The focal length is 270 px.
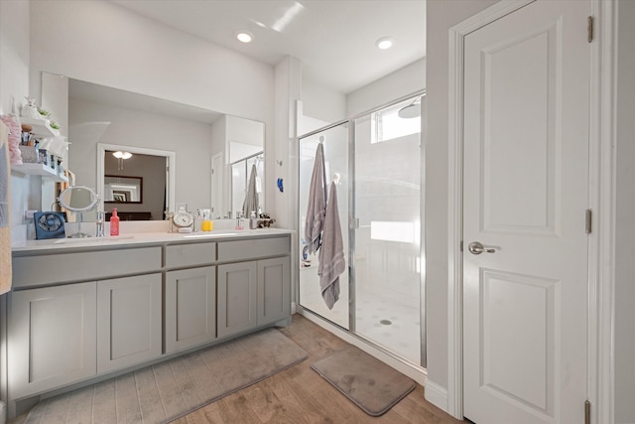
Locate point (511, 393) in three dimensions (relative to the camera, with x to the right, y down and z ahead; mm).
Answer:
(935, 875, 1285)

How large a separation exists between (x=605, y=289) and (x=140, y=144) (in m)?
3.03

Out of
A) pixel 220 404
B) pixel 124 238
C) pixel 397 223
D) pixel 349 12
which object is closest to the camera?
pixel 220 404

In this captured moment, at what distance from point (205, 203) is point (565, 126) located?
2.62 m

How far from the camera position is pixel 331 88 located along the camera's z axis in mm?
3645

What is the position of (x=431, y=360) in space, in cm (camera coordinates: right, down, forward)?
(67, 88, 158)

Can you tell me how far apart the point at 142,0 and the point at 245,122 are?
121 cm

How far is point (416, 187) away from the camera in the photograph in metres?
2.47

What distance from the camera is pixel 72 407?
151 centimetres

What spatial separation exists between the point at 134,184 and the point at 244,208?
1.00m

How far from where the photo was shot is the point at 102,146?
212 centimetres

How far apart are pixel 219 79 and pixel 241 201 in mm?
1244

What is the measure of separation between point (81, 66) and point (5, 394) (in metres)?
2.16

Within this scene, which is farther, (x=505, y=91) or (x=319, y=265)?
(x=319, y=265)

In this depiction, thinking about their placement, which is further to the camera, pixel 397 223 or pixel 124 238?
pixel 397 223

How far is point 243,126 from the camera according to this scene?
287 cm

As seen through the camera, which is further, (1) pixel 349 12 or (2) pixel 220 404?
(1) pixel 349 12

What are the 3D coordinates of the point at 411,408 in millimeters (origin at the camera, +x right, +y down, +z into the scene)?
(533, 1116, 1515)

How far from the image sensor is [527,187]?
1.24 meters

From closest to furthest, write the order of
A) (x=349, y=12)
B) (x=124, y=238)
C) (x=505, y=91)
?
(x=505, y=91) < (x=124, y=238) < (x=349, y=12)

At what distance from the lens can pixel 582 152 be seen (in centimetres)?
108

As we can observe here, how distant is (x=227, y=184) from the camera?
2.74 metres

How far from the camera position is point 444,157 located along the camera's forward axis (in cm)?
151
